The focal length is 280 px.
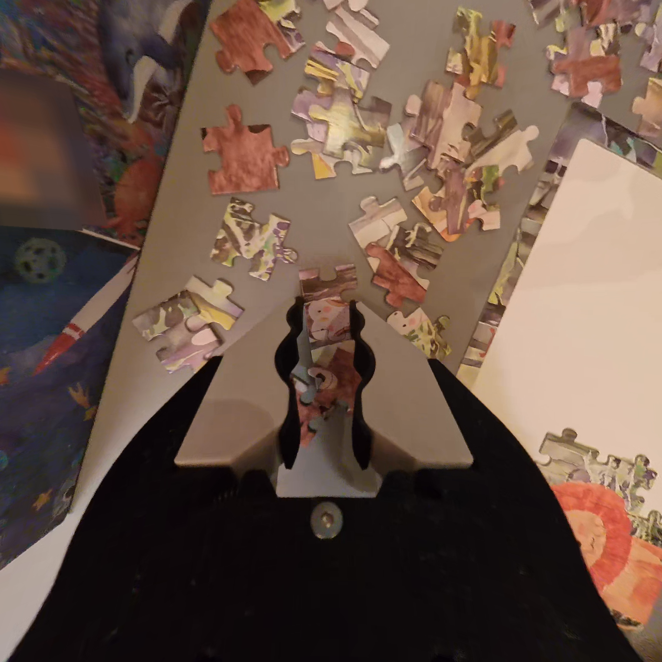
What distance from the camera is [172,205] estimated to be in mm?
141

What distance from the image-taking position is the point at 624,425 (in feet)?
0.61

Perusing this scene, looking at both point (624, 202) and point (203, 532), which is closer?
point (203, 532)

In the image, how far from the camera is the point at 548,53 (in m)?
0.15

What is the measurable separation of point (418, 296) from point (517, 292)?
0.203 ft

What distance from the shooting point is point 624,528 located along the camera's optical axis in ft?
0.64

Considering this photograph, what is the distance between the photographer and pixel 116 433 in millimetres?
149

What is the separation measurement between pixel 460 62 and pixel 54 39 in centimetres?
17.4

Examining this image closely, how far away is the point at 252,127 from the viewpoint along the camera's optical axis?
0.461 ft

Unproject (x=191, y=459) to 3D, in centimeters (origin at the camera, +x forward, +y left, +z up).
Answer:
(6.4, 3.2, -3.0)

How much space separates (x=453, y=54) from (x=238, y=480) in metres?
0.22

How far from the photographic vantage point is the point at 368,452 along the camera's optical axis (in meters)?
0.07

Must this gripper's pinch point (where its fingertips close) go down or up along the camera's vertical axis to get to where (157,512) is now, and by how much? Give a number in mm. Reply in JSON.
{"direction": "down", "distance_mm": 50}

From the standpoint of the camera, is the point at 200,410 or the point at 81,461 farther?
the point at 81,461

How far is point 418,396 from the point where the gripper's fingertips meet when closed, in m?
0.08

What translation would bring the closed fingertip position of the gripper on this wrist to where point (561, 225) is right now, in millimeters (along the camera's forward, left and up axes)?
(12, -137, 48)

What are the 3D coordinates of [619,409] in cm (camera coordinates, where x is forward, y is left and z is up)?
(18.4, -19.1, -5.2)

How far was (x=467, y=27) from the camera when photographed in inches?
5.78

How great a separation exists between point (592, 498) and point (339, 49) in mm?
313

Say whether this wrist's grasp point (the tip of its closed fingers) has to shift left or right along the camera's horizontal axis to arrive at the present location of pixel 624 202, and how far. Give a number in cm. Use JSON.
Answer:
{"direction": "right", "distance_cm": 17.7}

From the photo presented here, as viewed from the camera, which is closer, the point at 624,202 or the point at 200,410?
the point at 200,410

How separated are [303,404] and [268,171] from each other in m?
0.13

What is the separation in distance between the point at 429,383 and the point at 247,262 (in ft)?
0.36

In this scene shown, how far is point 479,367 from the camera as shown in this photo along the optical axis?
0.556 feet

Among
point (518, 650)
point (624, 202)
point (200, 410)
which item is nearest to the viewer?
point (518, 650)

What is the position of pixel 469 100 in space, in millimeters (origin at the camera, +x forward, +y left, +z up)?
(151, -75, 125)

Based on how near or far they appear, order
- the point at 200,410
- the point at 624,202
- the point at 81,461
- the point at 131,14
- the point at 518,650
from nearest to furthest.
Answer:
the point at 518,650, the point at 200,410, the point at 131,14, the point at 81,461, the point at 624,202
